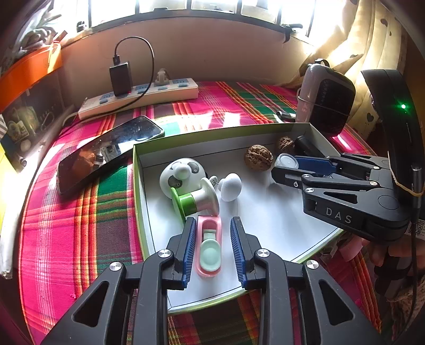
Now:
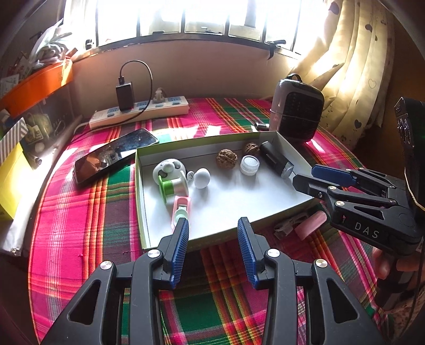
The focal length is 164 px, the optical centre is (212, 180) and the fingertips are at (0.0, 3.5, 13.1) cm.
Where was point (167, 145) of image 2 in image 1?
[176, 138]
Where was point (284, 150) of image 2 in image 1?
[319, 146]
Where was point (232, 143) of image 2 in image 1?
[261, 136]
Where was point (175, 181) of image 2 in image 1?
[197, 194]
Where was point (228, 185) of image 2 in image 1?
[263, 193]
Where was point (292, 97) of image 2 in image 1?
[325, 85]
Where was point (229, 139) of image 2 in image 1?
[257, 132]
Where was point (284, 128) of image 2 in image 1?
[315, 120]
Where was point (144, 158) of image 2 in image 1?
[146, 156]
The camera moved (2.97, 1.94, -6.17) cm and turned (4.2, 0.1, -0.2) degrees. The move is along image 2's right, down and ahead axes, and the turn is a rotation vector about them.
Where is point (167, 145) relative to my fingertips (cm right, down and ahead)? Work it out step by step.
In image 1: (176, 138)
Lens distortion: too large to triangulate
Estimated depth ≈ 22.0 cm
Right of the camera ≈ -6.3 cm
Down from the camera ≈ -5.0 cm
Offset = (right, down, depth) − fingertips = (-6.3, -5.0, 22.0) − (0.0, 3.5, 13.1) = (-6.3, -8.5, 8.9) cm
Would the fingertips close on that exact spot? no
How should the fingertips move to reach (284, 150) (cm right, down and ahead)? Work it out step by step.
In image 1: (319, 146)
Lens distortion: too large to triangulate
Estimated depth ≈ 26.5 cm
Right of the camera ≈ 12.6 cm
Down from the camera ≈ -5.3 cm
Offset = (right, down, depth) − fingertips = (12.6, -5.3, 26.5) − (0.0, 3.5, 13.1) = (12.6, -8.8, 13.4) cm
Would the fingertips close on that exact spot? no
